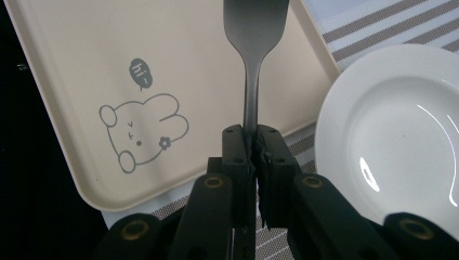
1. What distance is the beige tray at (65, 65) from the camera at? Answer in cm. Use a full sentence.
The z-distance from the camera to the beige tray at (65, 65) is 22.4 cm.
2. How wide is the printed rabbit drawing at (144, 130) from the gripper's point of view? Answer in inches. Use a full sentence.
Side to side, the width of the printed rabbit drawing at (144, 130) is about 2.6 in.
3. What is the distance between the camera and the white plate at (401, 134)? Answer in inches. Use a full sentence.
In this image, the depth of the white plate at (401, 134) is roughly 9.5 in.
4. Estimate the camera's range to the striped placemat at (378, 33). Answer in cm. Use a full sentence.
From the viewpoint of this photo, the striped placemat at (378, 33) is 26.6 cm away.
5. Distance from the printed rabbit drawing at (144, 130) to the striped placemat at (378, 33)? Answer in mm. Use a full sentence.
Measured in 3D, the distance from the striped placemat at (378, 33) to the printed rabbit drawing at (144, 130) is 277 mm.
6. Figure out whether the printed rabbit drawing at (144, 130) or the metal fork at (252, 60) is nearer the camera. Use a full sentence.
From the camera's viewpoint, the closer of the metal fork at (252, 60) and the printed rabbit drawing at (144, 130) is the metal fork.
